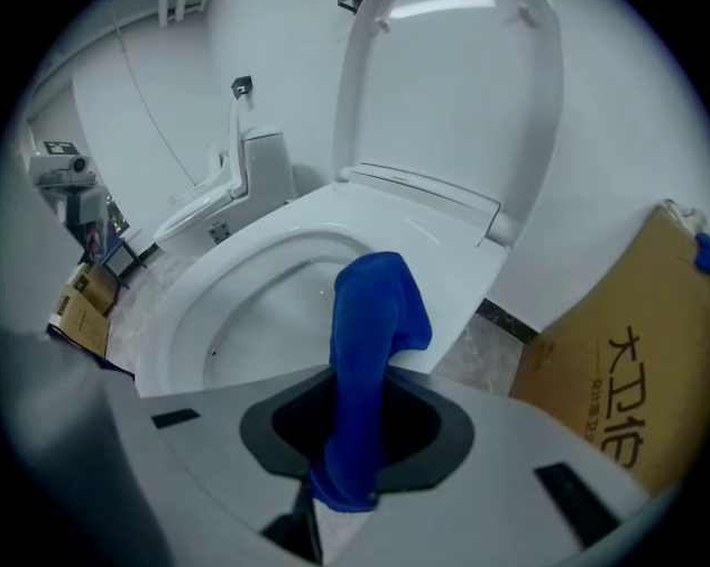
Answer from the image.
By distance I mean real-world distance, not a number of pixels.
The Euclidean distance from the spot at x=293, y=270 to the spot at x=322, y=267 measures 67 mm.
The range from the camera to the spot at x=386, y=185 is 286 mm.
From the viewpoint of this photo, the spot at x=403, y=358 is 130 mm away.
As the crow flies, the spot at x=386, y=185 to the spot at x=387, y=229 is 115 mm.
